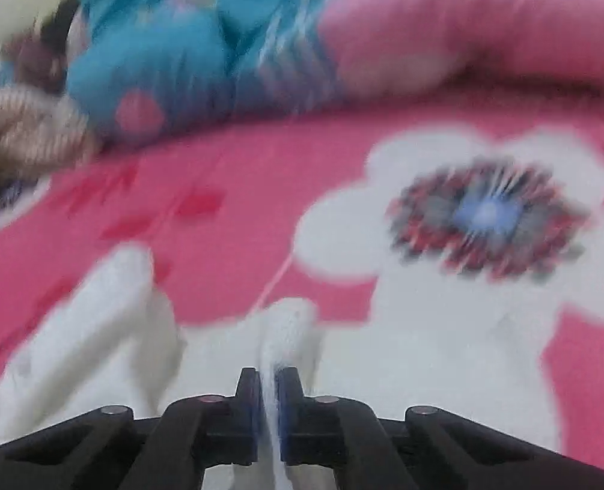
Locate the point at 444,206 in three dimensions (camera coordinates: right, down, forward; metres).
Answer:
(0.096, -0.026, 0.289)

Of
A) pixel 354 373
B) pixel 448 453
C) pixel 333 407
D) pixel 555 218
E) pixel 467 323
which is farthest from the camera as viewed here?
pixel 555 218

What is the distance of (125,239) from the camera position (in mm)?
351

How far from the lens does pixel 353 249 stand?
27.9cm

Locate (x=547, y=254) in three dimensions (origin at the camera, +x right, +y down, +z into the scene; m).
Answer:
(0.143, 0.004, 0.231)

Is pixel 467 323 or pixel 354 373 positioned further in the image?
pixel 467 323

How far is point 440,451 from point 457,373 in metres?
0.095

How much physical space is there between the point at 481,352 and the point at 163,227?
272 millimetres

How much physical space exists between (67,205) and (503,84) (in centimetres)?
48.7

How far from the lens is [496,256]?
0.240 metres

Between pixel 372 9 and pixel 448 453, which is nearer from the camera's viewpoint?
pixel 448 453

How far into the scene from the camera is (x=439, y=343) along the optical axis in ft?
0.563

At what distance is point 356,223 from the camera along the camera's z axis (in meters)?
0.298

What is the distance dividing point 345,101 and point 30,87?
95.3 cm

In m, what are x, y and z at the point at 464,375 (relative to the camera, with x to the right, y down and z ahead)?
(0.062, 0.048, 0.156)

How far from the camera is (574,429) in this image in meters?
0.146

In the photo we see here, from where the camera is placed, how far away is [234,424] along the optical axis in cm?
9.0

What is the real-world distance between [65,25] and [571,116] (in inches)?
43.22

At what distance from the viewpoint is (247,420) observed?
9.2 centimetres

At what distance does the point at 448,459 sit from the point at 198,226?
302 mm

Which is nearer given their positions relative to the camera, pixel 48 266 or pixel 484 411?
pixel 484 411

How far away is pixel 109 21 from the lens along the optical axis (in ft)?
2.003

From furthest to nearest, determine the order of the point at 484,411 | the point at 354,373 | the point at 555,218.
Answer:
the point at 555,218 > the point at 354,373 > the point at 484,411
